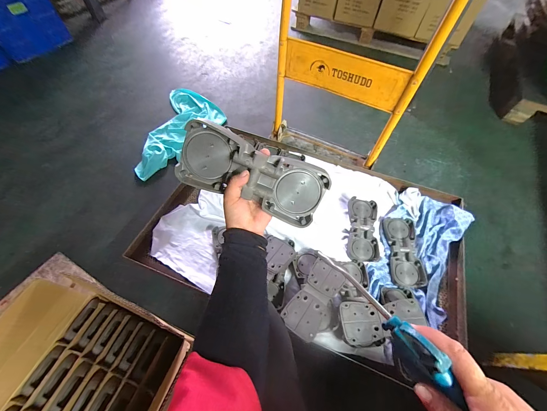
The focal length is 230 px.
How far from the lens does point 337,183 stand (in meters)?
0.972

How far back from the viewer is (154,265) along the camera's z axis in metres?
0.756

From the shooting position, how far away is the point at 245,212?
36.7 cm

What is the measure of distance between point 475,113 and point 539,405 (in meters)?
1.458

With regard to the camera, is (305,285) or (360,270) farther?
(360,270)

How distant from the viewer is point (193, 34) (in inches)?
74.20

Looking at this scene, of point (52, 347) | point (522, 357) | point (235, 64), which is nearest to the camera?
point (52, 347)

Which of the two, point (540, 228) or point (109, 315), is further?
point (540, 228)

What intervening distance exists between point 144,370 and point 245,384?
39.7 centimetres

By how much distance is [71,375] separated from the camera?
51.6 cm

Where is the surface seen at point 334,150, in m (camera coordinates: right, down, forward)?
(0.268, -0.241, 1.037)

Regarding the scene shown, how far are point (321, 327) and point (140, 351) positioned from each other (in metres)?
0.456

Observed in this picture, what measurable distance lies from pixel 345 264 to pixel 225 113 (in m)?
1.093

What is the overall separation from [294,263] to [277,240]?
0.313ft

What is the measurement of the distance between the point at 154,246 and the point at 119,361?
0.339 metres

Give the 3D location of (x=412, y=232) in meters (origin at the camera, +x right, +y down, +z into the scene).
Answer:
(0.496, 0.095, 0.840)

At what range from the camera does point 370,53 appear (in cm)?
180.5

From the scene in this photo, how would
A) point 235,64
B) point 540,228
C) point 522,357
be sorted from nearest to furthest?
point 522,357 < point 540,228 < point 235,64

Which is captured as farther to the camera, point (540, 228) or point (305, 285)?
point (540, 228)

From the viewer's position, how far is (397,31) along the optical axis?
1609mm

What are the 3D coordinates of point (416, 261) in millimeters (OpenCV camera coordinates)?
(479, 188, 787)

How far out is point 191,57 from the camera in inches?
66.60

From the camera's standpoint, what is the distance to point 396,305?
2.179 feet
